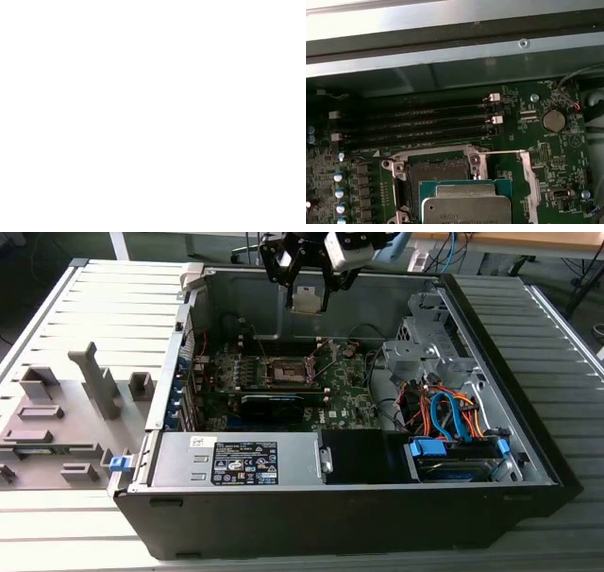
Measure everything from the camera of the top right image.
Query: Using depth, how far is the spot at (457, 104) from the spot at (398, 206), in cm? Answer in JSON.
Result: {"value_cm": 11.0}
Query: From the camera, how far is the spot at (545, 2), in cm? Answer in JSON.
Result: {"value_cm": 33.0}
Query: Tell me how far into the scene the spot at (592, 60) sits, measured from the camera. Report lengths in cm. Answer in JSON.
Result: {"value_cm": 25.6}
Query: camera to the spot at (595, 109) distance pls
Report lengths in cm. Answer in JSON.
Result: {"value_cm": 32.1}
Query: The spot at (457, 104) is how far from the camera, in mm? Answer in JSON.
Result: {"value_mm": 308}
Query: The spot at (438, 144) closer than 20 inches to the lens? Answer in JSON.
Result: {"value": true}
